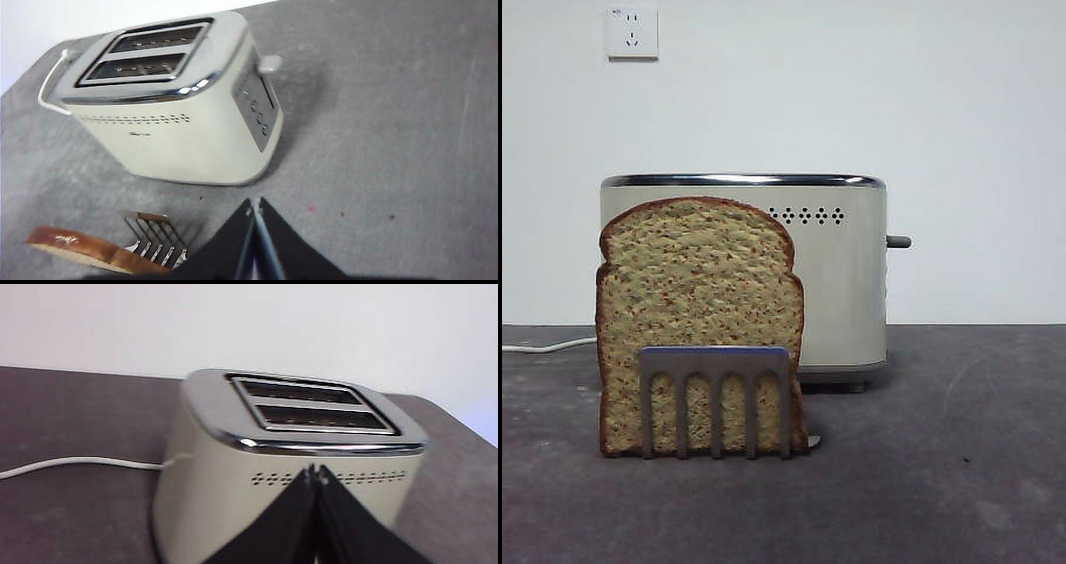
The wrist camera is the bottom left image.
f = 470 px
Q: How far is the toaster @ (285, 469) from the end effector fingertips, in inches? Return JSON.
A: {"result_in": 10.7}
